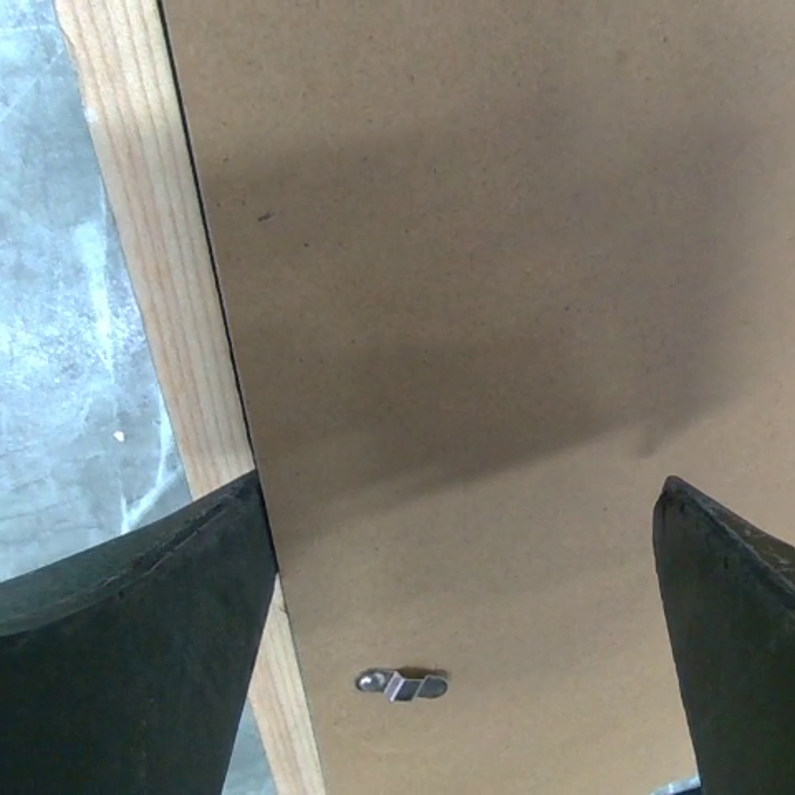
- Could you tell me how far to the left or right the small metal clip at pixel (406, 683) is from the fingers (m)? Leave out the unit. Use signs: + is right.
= -0.022
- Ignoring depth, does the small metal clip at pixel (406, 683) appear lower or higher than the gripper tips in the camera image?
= lower
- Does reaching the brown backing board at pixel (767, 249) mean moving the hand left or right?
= right
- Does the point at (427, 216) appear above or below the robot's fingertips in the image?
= above
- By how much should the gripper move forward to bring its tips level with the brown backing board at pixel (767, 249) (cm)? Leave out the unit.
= 5.3
